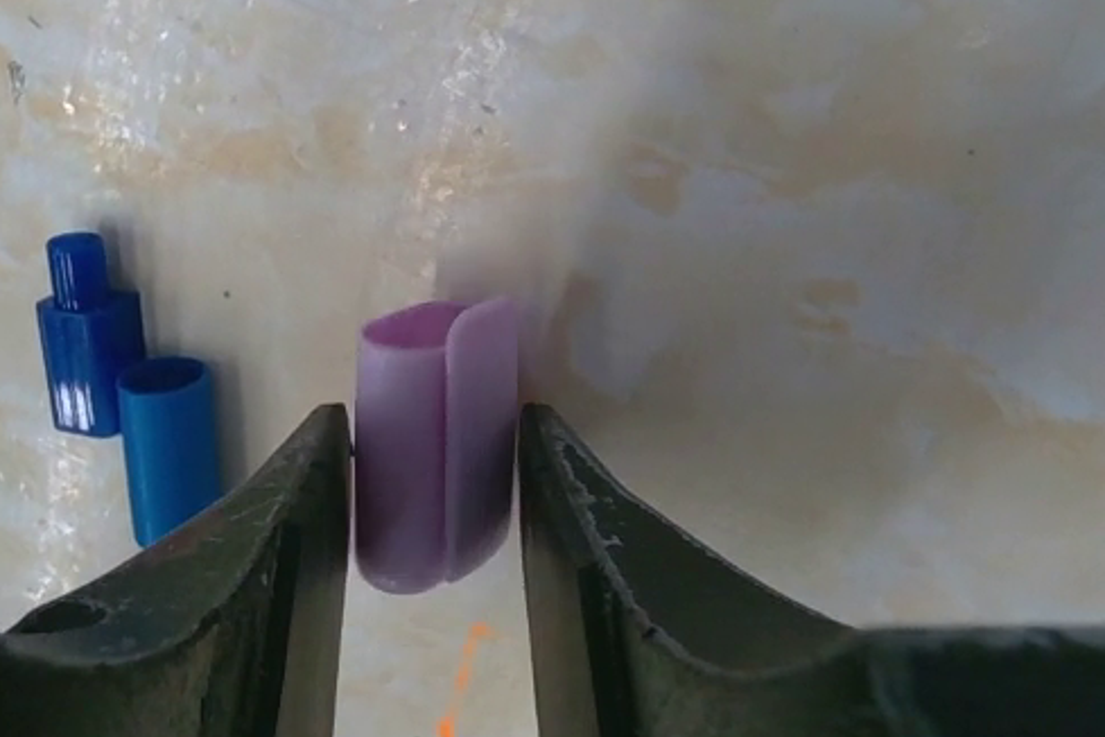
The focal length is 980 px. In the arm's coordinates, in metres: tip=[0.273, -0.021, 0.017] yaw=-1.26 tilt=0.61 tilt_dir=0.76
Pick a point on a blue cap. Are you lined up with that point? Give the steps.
Blue cap: pixel (86, 315)
Spot straight below the gripper: (438, 424)
Error right in the picture ≈ -0.059 m
Error up in the picture ≈ 0.013 m
Picture right, in the arm's axes = (cos(yaw), sin(yaw)) = (cos(-1.26), sin(-1.26)) = (0.306, -0.952)
Picture up, in the arm's axes = (-sin(yaw), cos(yaw)) = (0.952, 0.306)
Move = error right × picture right + error up × picture up = -0.059 × (0.306, -0.952) + 0.013 × (0.952, 0.306) = (-0.006, 0.060) m
New position = tip + move = (0.273, -0.021) + (-0.006, 0.060) = (0.267, 0.039) m
Length of the move = √((-0.006)² + 0.060²) = 0.060 m
Lined up (within 0.02 m)? 0.060 ≥ 0.02, so no
